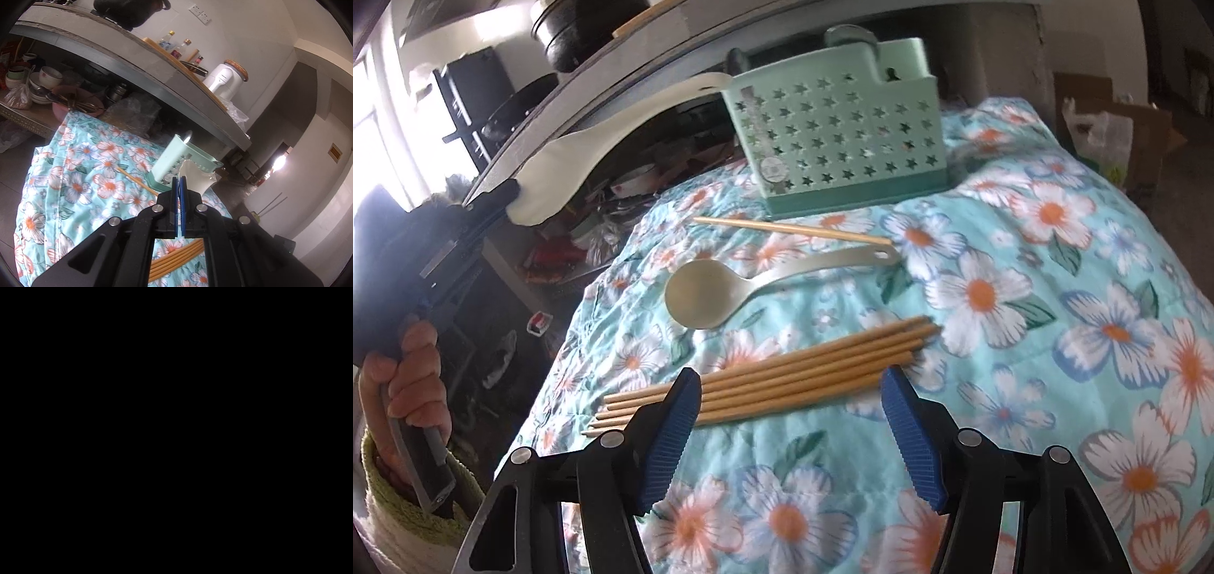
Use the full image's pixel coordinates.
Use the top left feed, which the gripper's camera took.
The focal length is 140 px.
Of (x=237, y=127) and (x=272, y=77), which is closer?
(x=237, y=127)

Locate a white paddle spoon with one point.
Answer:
[196,177]

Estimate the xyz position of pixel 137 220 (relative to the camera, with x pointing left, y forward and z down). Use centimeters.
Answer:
(2.1, 6.3, 4.2)

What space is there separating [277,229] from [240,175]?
2.363m

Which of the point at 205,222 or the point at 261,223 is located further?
the point at 261,223

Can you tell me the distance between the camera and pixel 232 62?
2.436 ft

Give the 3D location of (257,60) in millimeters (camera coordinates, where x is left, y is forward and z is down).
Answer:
(-790, 991, -826)

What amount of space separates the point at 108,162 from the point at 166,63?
11.51 inches

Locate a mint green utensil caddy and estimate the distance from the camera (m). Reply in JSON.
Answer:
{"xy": [167, 159], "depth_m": 0.326}

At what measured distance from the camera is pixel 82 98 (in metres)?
0.522

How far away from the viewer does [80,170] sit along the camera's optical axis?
0.214 m

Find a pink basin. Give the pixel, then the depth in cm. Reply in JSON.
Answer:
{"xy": [74, 103], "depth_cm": 37.9}

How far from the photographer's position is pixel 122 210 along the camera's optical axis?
218 mm

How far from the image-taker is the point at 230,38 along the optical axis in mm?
794

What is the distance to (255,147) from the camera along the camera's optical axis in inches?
159.82

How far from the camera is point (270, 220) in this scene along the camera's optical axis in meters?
1.730

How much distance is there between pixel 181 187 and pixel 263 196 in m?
2.701

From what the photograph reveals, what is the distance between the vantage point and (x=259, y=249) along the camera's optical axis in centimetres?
4.1

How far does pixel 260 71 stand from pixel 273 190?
2.019 m

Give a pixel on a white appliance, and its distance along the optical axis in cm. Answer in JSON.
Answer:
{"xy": [225, 81], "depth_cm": 73.4}
